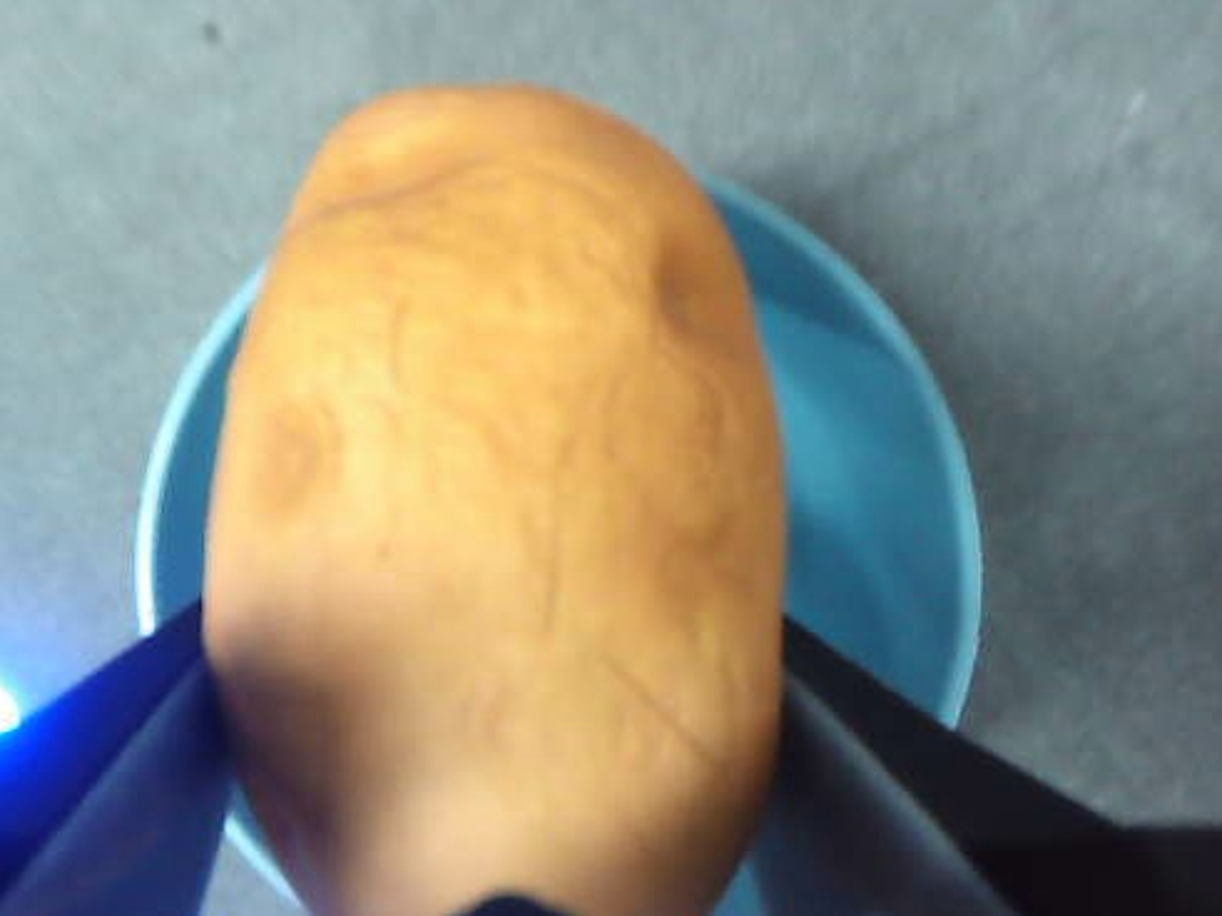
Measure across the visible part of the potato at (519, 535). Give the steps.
Physical span ≈ 5.1 cm
Edge pixels: (207, 535), (785, 535)
Span in the image = 785 − 207 = 578 px
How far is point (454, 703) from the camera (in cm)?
8.2
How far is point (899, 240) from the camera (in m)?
0.216
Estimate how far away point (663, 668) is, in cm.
8.5
